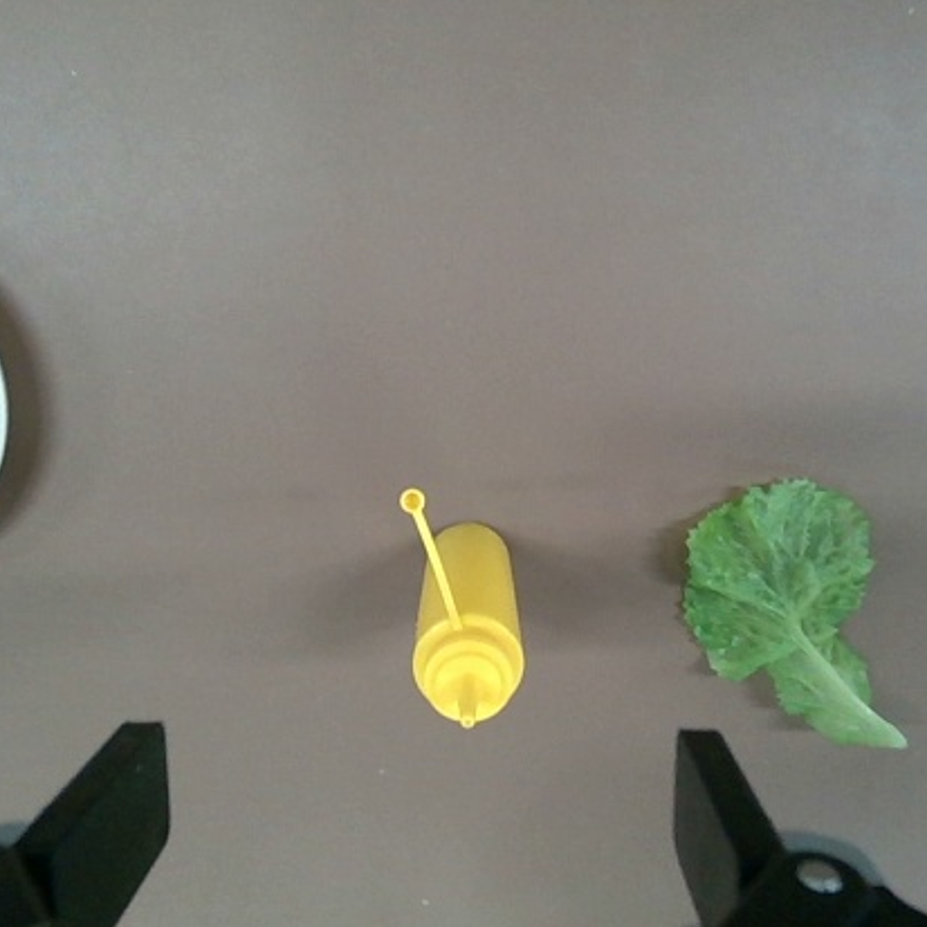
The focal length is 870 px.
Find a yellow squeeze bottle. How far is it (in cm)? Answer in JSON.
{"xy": [467, 663], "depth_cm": 36.1}
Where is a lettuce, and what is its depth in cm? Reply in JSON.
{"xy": [782, 564], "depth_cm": 49.3}
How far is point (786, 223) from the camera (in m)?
0.473
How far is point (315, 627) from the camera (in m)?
0.513
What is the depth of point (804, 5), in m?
0.451
